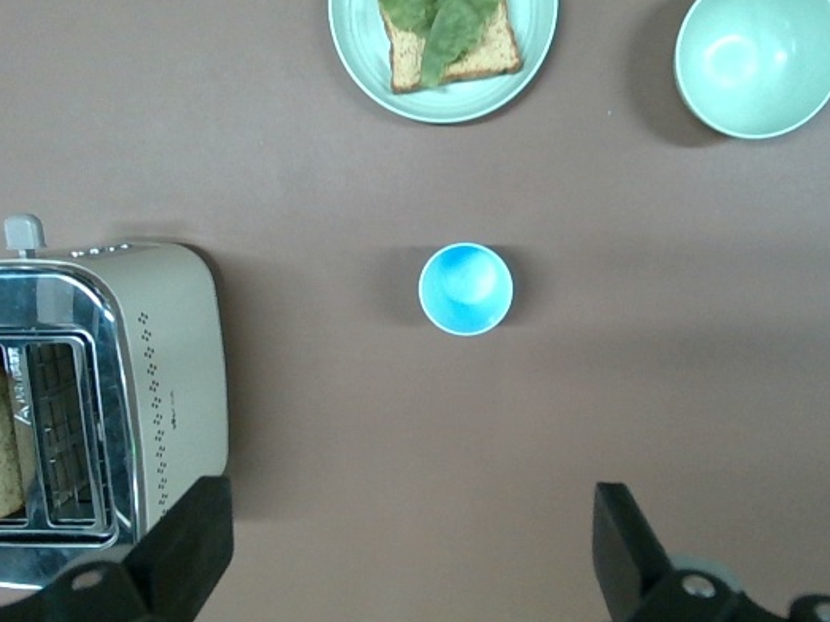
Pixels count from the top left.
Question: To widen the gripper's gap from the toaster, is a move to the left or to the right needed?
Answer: right

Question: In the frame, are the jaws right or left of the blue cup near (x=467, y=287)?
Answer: left

